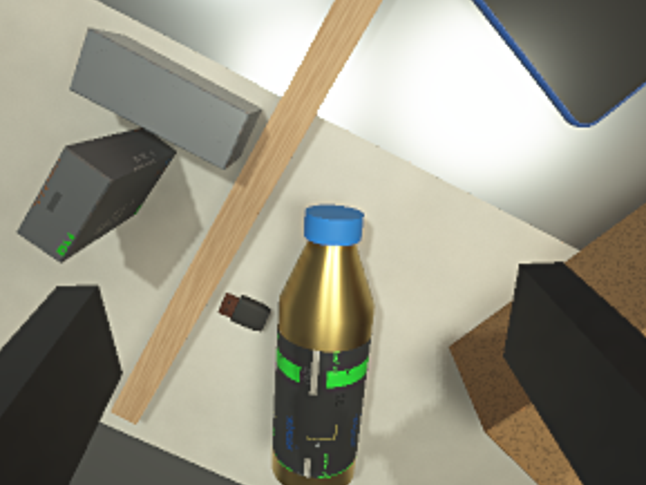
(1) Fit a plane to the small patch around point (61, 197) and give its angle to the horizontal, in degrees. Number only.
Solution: 0
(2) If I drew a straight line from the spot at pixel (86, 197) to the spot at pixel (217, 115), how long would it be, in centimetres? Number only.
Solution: 6.8
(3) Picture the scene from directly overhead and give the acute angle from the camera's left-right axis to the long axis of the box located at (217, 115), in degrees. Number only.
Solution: 28
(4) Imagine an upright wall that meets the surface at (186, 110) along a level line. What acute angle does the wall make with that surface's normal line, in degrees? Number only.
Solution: 0
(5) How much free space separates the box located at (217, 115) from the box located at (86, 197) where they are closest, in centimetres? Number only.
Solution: 0.9
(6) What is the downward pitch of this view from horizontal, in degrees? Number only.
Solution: 71
